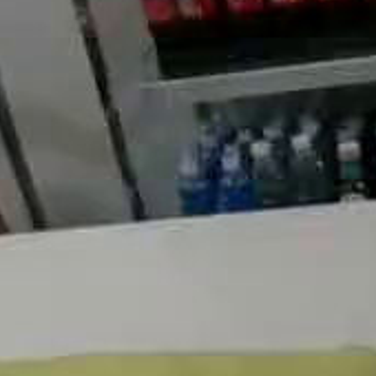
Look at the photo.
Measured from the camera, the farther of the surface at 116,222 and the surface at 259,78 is the surface at 116,222.
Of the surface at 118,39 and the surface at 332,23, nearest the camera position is the surface at 332,23.
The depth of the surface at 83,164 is 2.1 meters.
